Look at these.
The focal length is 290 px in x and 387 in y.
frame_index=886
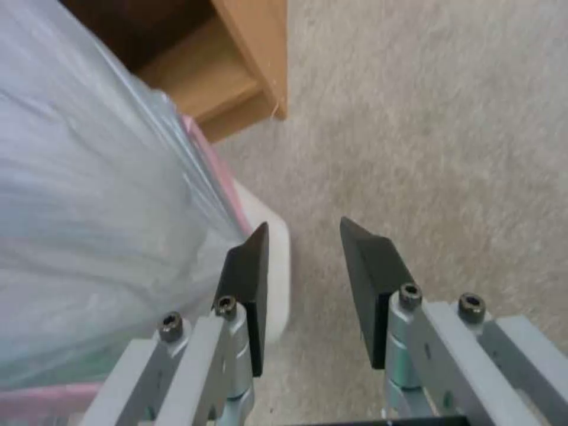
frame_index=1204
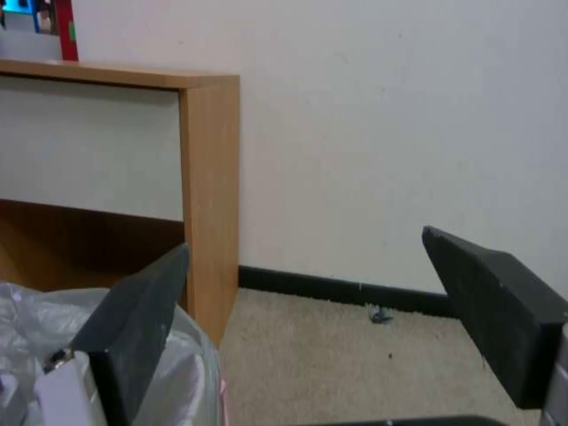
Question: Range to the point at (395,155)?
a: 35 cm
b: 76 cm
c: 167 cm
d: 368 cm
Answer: b: 76 cm

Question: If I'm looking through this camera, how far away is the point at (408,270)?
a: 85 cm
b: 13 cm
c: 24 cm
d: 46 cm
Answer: a: 85 cm

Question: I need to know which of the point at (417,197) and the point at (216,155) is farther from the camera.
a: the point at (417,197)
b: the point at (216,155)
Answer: a: the point at (417,197)

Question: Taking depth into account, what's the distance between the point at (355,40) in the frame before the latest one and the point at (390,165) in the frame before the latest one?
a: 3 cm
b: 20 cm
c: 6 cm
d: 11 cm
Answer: b: 20 cm

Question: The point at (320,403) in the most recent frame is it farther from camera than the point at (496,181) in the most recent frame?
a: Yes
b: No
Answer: b: No

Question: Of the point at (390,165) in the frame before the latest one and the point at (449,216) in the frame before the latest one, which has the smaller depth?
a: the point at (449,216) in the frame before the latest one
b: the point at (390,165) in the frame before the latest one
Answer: a: the point at (449,216) in the frame before the latest one

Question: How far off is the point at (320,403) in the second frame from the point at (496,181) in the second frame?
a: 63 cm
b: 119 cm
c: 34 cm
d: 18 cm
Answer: a: 63 cm

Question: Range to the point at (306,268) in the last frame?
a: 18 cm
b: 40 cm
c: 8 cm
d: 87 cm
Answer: d: 87 cm

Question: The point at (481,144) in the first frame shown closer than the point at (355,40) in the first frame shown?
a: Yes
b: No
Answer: a: Yes

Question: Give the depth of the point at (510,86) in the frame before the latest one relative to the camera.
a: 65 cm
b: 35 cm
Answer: b: 35 cm

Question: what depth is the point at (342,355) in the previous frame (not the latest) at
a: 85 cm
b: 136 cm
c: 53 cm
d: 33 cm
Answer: d: 33 cm

